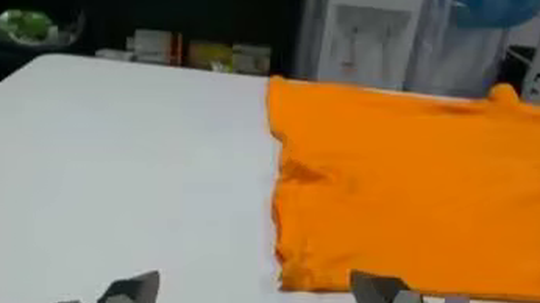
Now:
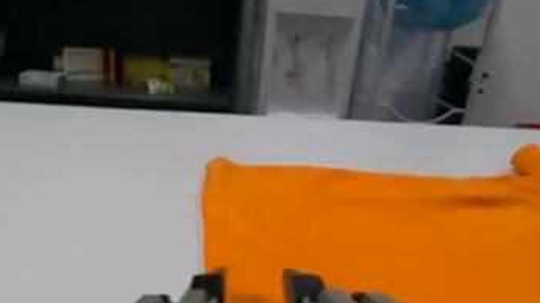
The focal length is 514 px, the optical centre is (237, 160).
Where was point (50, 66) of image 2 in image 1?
[123, 46]
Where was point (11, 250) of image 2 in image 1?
[137, 156]
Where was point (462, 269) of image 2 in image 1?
[483, 196]
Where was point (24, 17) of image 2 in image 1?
[102, 1]
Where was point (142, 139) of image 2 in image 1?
[225, 94]
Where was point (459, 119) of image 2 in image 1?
hidden
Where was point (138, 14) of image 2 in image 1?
[206, 2]
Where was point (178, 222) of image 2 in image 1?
[258, 149]
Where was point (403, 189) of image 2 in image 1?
[441, 143]
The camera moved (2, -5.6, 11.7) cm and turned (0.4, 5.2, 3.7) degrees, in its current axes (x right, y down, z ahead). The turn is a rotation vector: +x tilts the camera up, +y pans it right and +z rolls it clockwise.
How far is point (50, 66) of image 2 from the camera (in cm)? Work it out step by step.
Same point in image 1: (123, 46)
Lens distortion: small
Corrected for the turn = (123, 46) rotated by (-0.4, -5.2, -3.7) degrees = (66, 56)
Shift in x = 66 - 50 = 16 px
Pixels from centre = 66 - 237 = -171 px
Depth = (focal length * move right - pixels from centre * move ahead) / shift = (514 * 2 - (-171) * 11.7) / 16 = (1028 - (-2000.7)) / 16 = 3028.7 / 16 = 189.3 cm
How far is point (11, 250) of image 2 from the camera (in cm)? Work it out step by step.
Same point in image 1: (137, 156)
Lens distortion: small
Corrected for the turn = (137, 156) rotated by (-0.4, -5.2, -3.7) degrees = (88, 168)
Shift in y = 168 - 250 = -82 px
Pixels from centre = 168 - 160 = 8 px
Depth = (focal length * move down - pixels from centre * move ahead) / shift = (514 * (-5.6) - 8 * 11.7) / (-82) = (-2878.4 - 93.6) / (-82) = -2972 / (-82) = 36.2 cm
